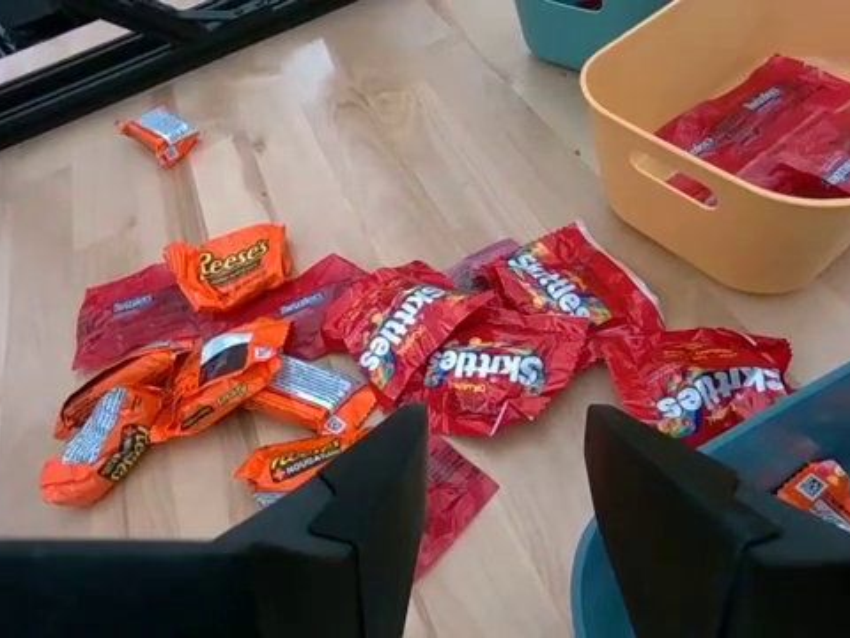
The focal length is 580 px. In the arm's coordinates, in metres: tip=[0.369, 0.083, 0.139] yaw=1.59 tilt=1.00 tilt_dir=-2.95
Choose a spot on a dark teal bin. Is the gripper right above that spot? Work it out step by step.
Dark teal bin: pixel (808, 426)
Going straight down, the gripper lands at: (576, 578)
Gap right in the image ≈ 0.084 m
Gap up in the image ≈ 0.033 m
Image right, in the arm's axes = (cos(yaw), sin(yaw)) = (cos(1.59), sin(1.59)) = (-0.019, 1.000)
Image up, in the arm's axes = (-sin(yaw), cos(yaw)) = (-1.000, -0.019)
Move = gap right × image right + gap up × image up = 0.084 × (-0.019, 1.000) + 0.033 × (-1.000, -0.019) = (-0.035, 0.083) m
Target = tip + move = (0.369, 0.083) + (-0.035, 0.083) = (0.334, 0.166) m
Distance to move = √((-0.035)² + 0.083²) = 0.090 m
Lined up (within 0.02 m)? 0.090 ≥ 0.02, so no
